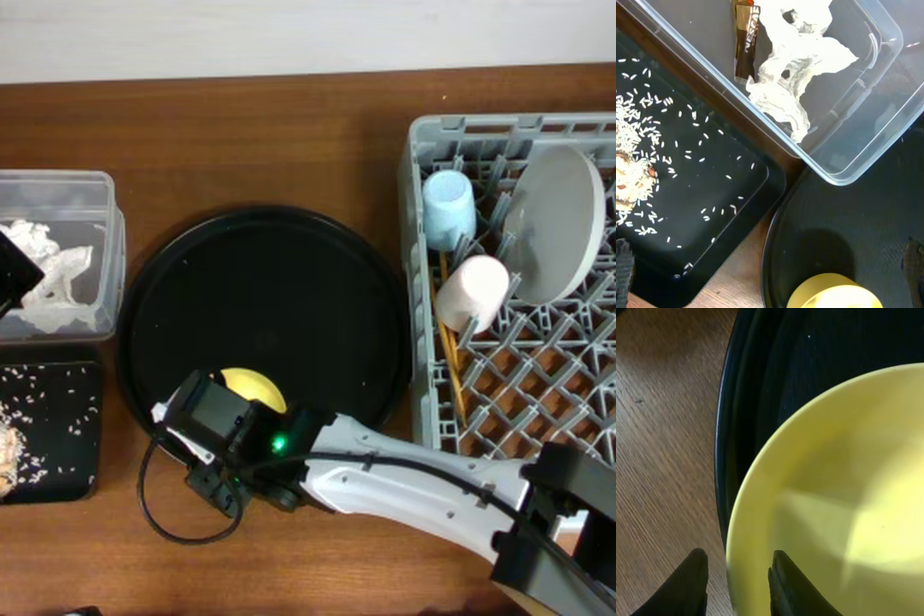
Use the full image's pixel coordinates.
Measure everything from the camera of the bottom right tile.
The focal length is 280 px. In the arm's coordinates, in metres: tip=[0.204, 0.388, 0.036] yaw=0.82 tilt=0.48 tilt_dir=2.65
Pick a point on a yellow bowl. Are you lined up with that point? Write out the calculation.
Yellow bowl: pixel (867, 496)
Going straight down, the gripper lands at: (736, 562)
Offset right in the image ≈ 0.052 m
Offset up in the image ≈ 0.022 m
Image right, in the arm's axes = (cos(yaw), sin(yaw)) = (cos(0.82), sin(0.82)) = (0.682, 0.731)
Image up, in the arm's axes = (-sin(yaw), cos(yaw)) = (-0.731, 0.682)
Move = offset right · image right + offset up · image up = 0.052 · (0.682, 0.731) + 0.022 · (-0.731, 0.682) = (0.019, 0.053) m
Goal = tip + move = (0.204, 0.388) + (0.019, 0.053) = (0.223, 0.441) m
Distance to move = √(0.019² + 0.053²) = 0.056 m
Lined up (within 0.02 m)? 0.056 ≥ 0.02, so no
